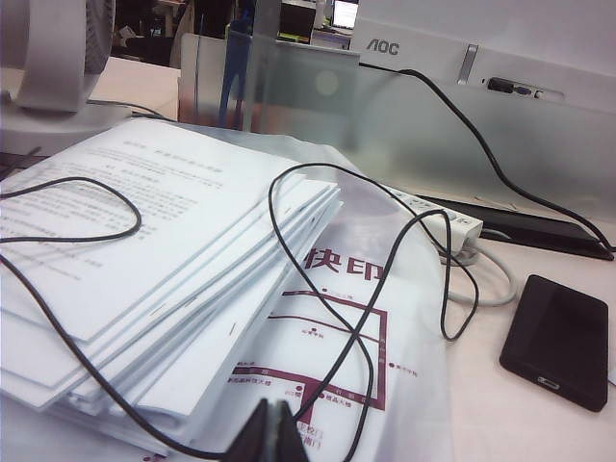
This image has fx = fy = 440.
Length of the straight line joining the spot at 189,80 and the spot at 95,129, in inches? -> around 6 inches
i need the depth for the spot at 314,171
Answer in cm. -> around 45 centimetres
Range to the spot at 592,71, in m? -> around 0.74 metres
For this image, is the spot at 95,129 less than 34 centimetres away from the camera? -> nope
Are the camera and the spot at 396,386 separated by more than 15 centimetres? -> yep
